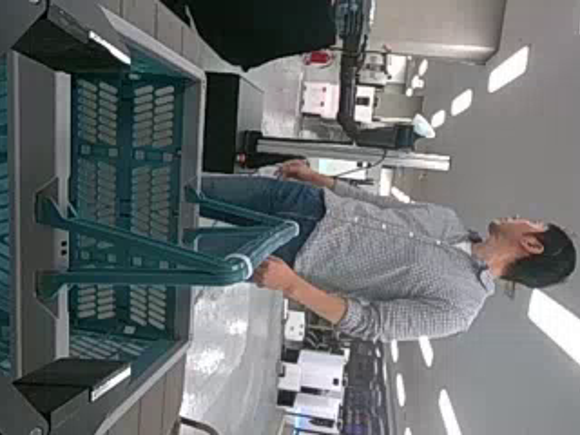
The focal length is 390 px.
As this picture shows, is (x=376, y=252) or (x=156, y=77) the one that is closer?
(x=156, y=77)

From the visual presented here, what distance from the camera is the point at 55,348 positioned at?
24.8 centimetres

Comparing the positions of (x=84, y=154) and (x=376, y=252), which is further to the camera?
(x=376, y=252)

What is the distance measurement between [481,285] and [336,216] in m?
0.499

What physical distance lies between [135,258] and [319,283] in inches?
34.39

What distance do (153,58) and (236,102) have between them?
1.992 metres

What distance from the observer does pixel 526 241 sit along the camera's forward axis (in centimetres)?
116.1

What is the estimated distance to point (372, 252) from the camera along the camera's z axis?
47.52 inches

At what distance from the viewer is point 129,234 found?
9.18 inches

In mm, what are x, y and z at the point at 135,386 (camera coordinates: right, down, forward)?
(-134, 148, 351)

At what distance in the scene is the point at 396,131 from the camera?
2131mm

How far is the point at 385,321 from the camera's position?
3.681 ft

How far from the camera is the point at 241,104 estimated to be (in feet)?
7.576

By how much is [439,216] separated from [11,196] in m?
1.247

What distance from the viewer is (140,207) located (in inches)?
17.30

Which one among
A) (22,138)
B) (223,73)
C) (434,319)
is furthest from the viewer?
(223,73)

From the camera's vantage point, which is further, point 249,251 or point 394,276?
point 394,276

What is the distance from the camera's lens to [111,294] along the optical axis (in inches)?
18.12

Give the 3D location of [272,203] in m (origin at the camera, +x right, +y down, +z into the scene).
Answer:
(-0.053, -0.044, 1.298)

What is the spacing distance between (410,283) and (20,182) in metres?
1.104

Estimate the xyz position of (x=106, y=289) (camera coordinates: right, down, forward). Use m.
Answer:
(-0.207, 0.081, 0.461)

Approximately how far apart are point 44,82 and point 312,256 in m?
1.043

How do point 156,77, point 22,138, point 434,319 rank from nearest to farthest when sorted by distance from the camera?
point 22,138 → point 156,77 → point 434,319
